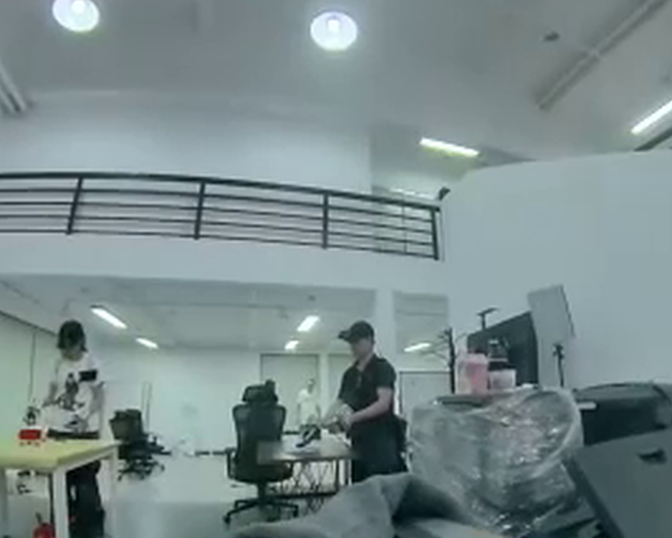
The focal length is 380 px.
camera to point (589, 519) distance pls
Give it in m. No need to be exact.
Answer: about 0.8 metres
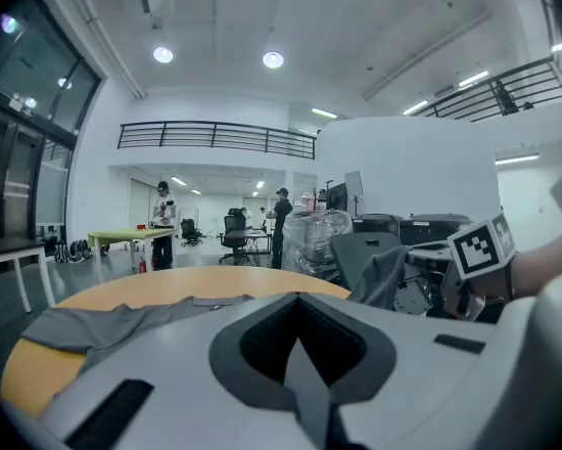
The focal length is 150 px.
camera to the counter at pixel (199, 282) distance pls
Give it in m. No need to be exact.
Answer: about 0.6 metres
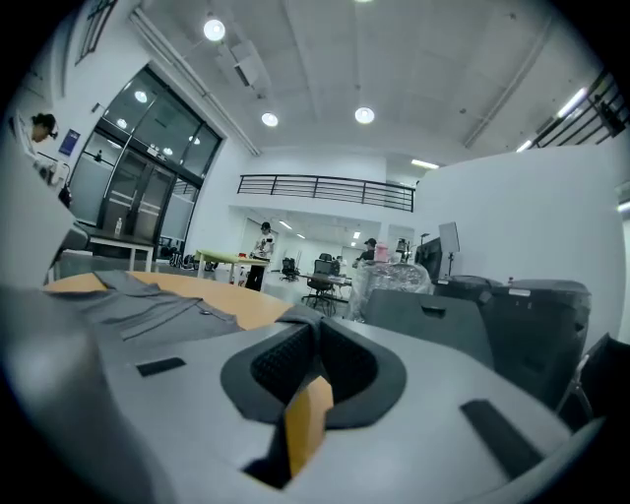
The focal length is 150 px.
camera to the plastic-wrapped load at pixel (389, 282) distance pls
Give it in m. No need to be exact.
Answer: about 0.9 metres
